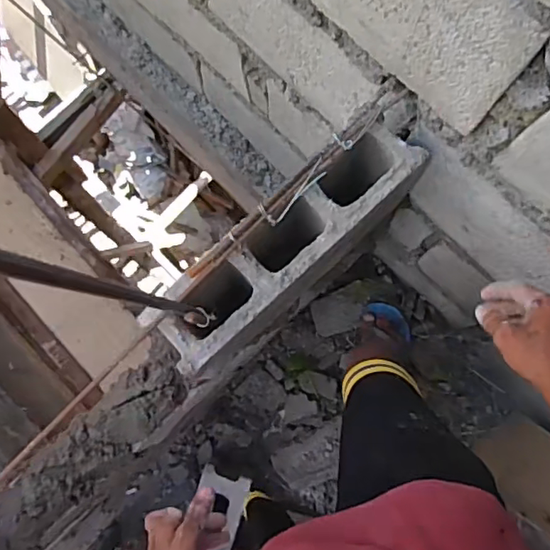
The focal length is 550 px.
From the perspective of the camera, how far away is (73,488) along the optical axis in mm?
790

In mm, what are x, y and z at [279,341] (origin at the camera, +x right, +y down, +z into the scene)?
(10, 144, 1188)

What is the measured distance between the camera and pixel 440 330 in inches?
45.01

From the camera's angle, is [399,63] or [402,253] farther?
[402,253]

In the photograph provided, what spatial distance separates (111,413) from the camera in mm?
781

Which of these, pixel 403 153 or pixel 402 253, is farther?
pixel 402 253

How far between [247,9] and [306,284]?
417mm

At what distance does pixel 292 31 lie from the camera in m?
0.754

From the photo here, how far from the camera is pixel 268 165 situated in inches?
51.65

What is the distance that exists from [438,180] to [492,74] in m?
0.232

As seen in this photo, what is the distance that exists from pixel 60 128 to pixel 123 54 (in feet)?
1.734

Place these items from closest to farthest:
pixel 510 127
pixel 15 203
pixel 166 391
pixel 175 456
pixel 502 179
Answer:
1. pixel 510 127
2. pixel 502 179
3. pixel 166 391
4. pixel 175 456
5. pixel 15 203

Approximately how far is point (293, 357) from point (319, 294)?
14.9cm

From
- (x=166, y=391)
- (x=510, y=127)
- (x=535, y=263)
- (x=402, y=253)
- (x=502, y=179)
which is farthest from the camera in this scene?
(x=402, y=253)

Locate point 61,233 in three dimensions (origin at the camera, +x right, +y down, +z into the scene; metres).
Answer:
(-0.682, -0.133, 1.747)

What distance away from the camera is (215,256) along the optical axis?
0.614 metres

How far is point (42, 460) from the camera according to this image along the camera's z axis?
2.589ft

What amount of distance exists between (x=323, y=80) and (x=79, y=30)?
3.479 ft

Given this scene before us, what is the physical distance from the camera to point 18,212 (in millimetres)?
1737

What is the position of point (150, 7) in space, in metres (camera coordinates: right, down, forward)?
(-0.263, -0.565, 1.154)

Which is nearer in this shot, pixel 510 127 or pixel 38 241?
pixel 510 127

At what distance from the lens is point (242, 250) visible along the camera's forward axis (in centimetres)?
63.5

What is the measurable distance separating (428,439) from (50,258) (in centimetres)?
145.0
